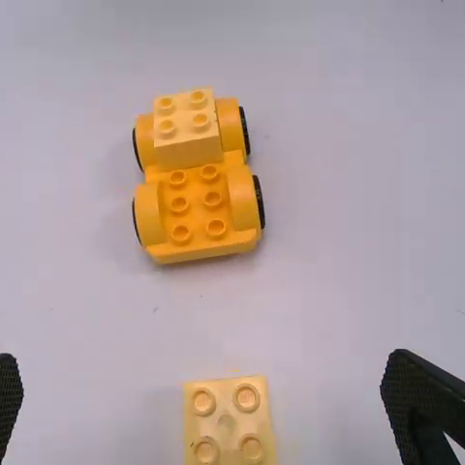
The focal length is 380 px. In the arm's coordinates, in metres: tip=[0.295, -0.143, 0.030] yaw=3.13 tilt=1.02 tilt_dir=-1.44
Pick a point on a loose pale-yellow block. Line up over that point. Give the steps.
Loose pale-yellow block: pixel (227, 422)
Where the gripper would land: (234, 400)
Gap right in the image ~ -0.003 m
Gap up in the image ~ -0.007 m
Image right, in the arm's axes = (cos(yaw), sin(yaw)) = (cos(3.13), sin(3.13)) = (-1.000, 0.012)
Image up, in the arm's axes = (-sin(yaw), cos(yaw)) = (-0.012, -1.000)
Move = gap right * image right + gap up * image up = -0.003 * (-1.000, 0.012) + (-0.007) * (-0.012, -1.000) = (0.003, 0.007) m
New position = tip + move = (0.295, -0.143) + (0.003, 0.007) = (0.298, -0.136) m
Distance to move = sqrt(0.003**2 + 0.007**2) = 0.008 m
Lined up already (within 0.02 m)? 0.008 < 0.02, so yes
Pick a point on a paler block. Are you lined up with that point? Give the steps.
Paler block: pixel (188, 145)
Where the gripper would land: (234, 400)
Gap right in the image ~ -0.013 m
Gap up in the image ~ 0.108 m
Image right, in the arm's axes = (cos(yaw), sin(yaw)) = (cos(3.13), sin(3.13)) = (-1.000, 0.012)
Image up, in the arm's axes = (-sin(yaw), cos(yaw)) = (-0.012, -1.000)
Move = gap right * image right + gap up * image up = -0.013 * (-1.000, 0.012) + 0.108 * (-0.012, -1.000) = (0.012, -0.108) m
New position = tip + move = (0.295, -0.143) + (0.012, -0.108) = (0.307, -0.251) m
Distance to move = sqrt(0.012**2 + (-0.108)**2) = 0.109 m
Lined up (within 0.02 m)? 0.109 >= 0.02, so no
